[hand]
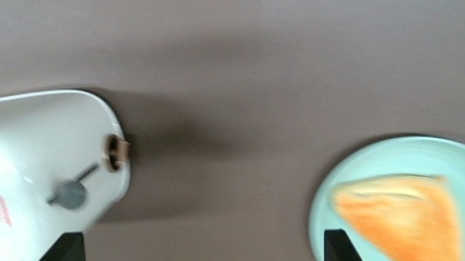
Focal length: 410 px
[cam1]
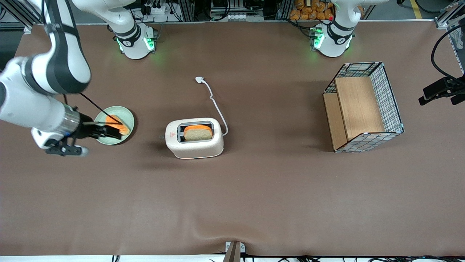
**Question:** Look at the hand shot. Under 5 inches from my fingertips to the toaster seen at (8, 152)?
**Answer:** no

